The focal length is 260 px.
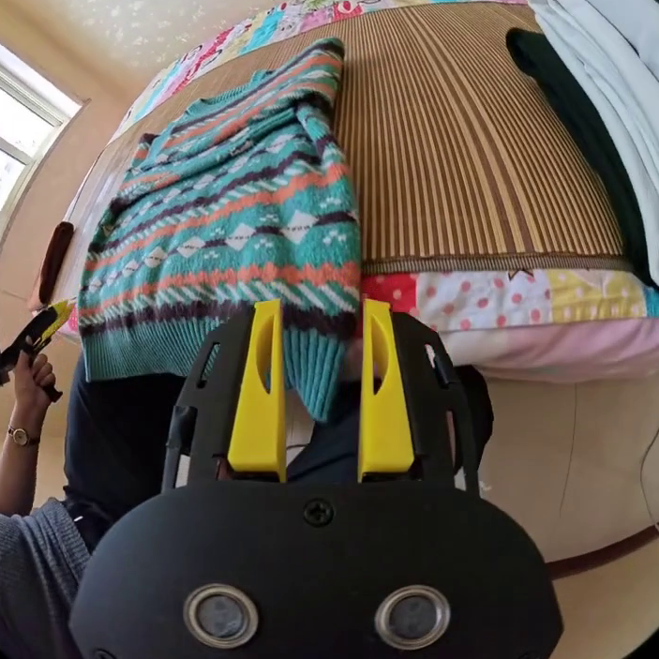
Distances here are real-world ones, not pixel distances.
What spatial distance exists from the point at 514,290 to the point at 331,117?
0.326 meters

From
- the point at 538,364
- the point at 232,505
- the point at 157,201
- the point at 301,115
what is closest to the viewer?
the point at 232,505

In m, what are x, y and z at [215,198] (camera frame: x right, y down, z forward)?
(-0.158, -0.180, 0.313)

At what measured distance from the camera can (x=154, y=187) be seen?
1.265 ft

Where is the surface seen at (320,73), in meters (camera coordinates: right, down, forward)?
(-0.009, -0.382, 0.278)

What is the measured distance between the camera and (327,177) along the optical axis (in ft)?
0.778

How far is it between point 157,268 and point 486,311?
398 millimetres

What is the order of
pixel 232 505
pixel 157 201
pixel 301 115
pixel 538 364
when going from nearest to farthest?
pixel 232 505 < pixel 538 364 < pixel 301 115 < pixel 157 201

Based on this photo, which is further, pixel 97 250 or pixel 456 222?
pixel 97 250

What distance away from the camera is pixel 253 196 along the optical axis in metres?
0.278

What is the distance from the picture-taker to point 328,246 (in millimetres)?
227

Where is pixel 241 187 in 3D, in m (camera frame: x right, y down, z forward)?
(-0.112, -0.180, 0.292)

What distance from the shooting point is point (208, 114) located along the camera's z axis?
0.409 meters

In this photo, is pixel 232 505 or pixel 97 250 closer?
pixel 232 505

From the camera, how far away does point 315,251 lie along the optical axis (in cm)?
23.4

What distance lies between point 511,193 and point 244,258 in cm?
28.2

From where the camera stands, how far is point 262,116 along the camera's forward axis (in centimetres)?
30.1

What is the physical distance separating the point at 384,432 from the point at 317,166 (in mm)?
272

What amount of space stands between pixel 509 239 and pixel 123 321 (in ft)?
1.670

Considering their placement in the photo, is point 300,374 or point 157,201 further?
point 157,201

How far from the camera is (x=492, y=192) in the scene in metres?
0.205

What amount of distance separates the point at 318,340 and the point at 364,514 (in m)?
0.192

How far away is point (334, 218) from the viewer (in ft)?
0.740
